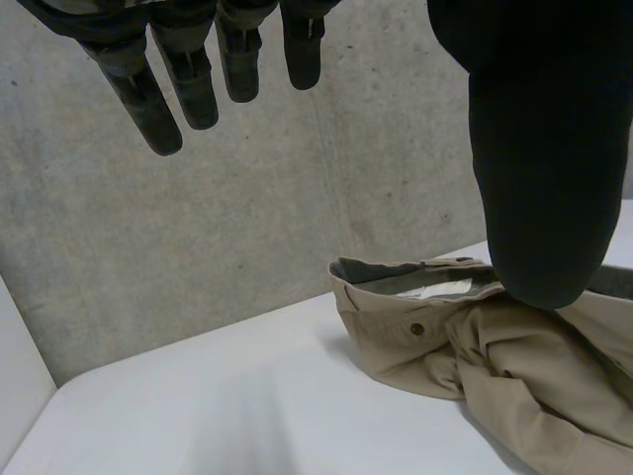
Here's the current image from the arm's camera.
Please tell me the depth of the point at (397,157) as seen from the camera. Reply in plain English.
Close to 29.1 inches.
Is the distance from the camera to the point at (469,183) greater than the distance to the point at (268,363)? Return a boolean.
True
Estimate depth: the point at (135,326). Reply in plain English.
Close to 27.0 inches.
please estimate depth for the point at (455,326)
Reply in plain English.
16.6 inches, roughly.
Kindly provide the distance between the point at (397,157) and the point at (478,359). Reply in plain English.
Around 17.3 inches.
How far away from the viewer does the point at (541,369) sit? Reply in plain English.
14.1 inches from the camera.
